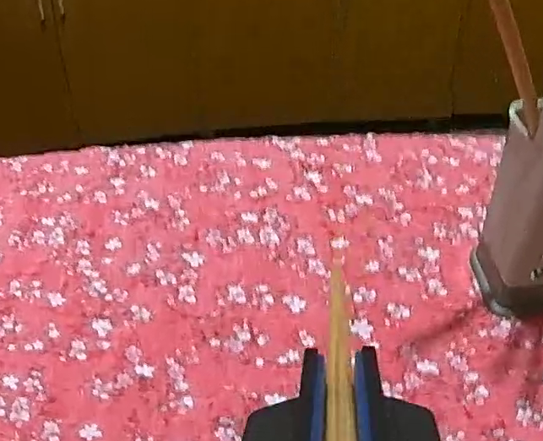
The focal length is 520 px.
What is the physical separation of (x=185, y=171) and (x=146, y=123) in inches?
46.15

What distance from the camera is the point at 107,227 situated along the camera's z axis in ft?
1.116

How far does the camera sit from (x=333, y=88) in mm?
1459

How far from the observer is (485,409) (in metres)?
0.226

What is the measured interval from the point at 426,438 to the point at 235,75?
4.608 feet

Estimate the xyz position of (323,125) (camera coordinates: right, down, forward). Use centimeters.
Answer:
(15.3, -28.9, 155.4)

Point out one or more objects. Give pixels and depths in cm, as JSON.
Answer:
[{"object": "red floral tablecloth", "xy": [89, 321], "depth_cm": 28.1}]

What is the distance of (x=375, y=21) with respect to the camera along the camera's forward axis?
1322 millimetres

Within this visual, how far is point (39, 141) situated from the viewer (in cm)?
148.5

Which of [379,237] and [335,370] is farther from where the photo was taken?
[379,237]

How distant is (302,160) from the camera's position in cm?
38.8

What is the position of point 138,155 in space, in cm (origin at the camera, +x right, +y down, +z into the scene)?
(-10.7, -5.2, 40.2)

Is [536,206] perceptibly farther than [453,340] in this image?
No

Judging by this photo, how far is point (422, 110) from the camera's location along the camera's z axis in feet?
4.997

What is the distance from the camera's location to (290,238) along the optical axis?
0.325m

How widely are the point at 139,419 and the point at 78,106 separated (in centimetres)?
136.4

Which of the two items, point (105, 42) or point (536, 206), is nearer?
point (536, 206)
